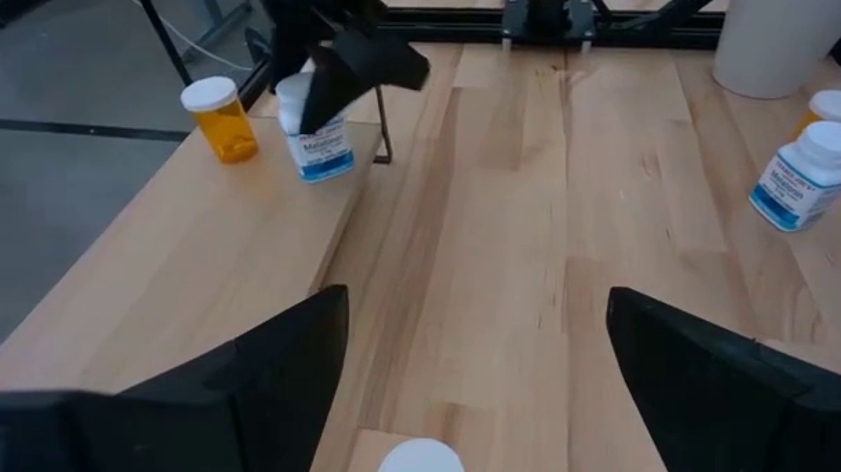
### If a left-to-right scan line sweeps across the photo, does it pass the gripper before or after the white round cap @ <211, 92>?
After

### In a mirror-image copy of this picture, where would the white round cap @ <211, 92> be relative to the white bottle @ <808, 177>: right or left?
Right

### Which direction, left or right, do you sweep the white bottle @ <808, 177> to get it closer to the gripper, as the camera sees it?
Left

